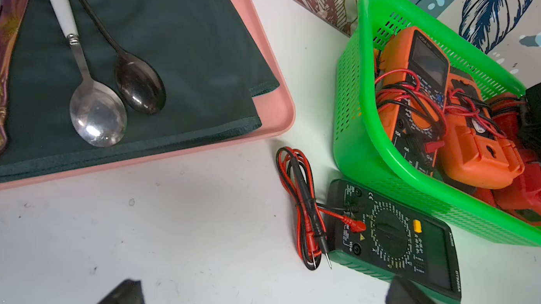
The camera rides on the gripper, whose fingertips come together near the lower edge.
Determine whether the pink tray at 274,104 is positioned to the right of the gripper in the frame. (yes/no)
Yes.
Under 11 cm from my fingertips to the green basket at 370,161? (yes/no)
No.
please estimate depth for the orange multimeter at 479,156
(Unit: centimeters) Leave out the unit.
28.4
What's the fingertip-to-target distance if the target is the dark green multimeter at 406,242, in centimeters? Leave out the unit.
23.9
How much farther forward along the gripper's pointing direction is the pink tray than the fingertips, in centimeters? Leave out the unit.
22.7
